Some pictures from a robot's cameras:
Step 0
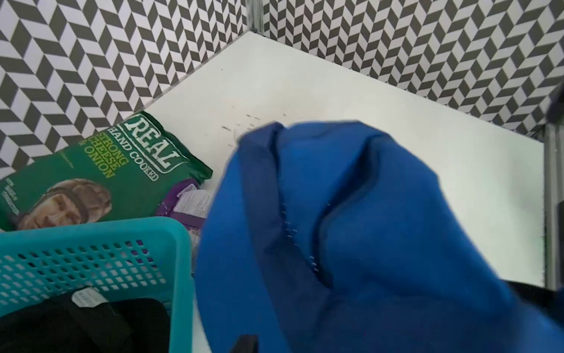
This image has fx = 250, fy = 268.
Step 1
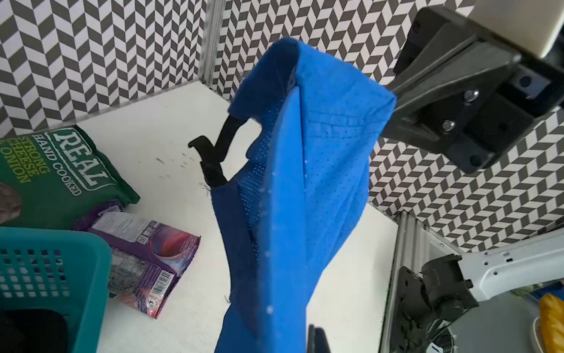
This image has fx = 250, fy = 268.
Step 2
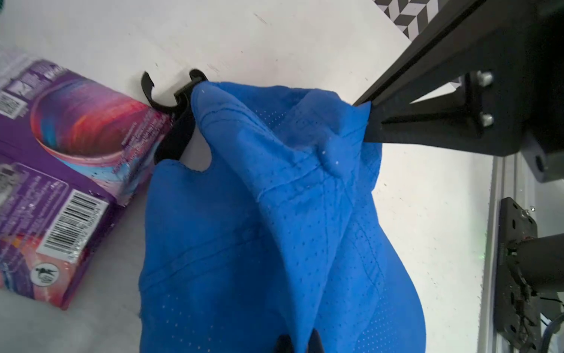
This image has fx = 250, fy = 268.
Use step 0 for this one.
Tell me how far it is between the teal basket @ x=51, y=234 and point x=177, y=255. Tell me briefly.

It comes to 12.1 centimetres.

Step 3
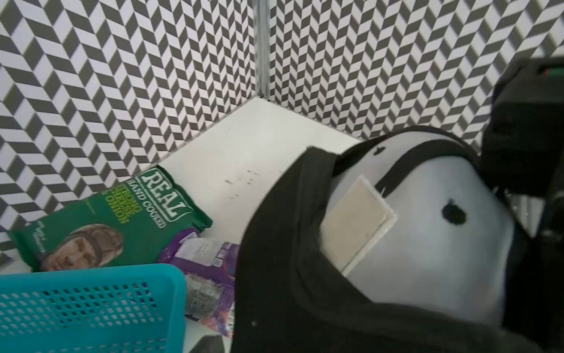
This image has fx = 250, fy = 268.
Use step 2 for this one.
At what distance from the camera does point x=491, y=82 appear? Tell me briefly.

It's roughly 10.6 centimetres from the lens.

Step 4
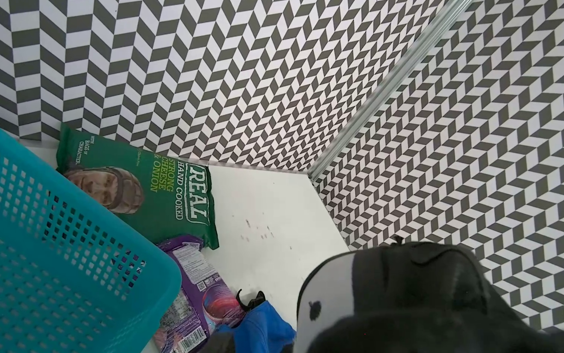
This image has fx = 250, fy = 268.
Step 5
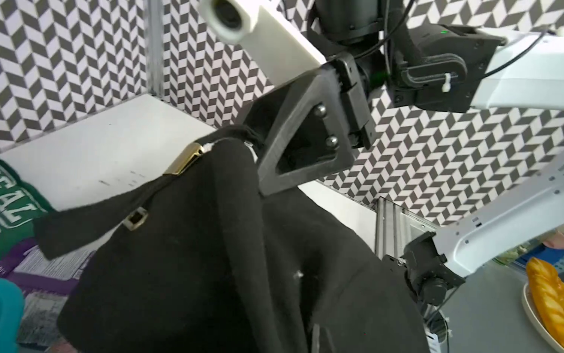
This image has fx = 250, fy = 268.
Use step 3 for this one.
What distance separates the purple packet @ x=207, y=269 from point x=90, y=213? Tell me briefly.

Around 24.5 centimetres.

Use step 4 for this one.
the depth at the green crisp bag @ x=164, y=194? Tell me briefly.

It's roughly 46.5 centimetres from the lens.

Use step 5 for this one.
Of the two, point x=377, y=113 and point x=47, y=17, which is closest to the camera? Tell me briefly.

Should be point x=47, y=17.

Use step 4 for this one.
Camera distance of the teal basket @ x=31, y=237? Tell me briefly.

I'd say 30.9 centimetres.

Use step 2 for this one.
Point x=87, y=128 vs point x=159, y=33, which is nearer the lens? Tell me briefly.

The nearer one is point x=87, y=128.

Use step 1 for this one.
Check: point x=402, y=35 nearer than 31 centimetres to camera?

no

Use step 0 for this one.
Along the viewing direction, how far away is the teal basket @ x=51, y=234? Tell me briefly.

22.4 centimetres.

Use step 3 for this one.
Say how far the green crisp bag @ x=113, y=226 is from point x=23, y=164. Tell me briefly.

Around 15.4 centimetres, point to point.

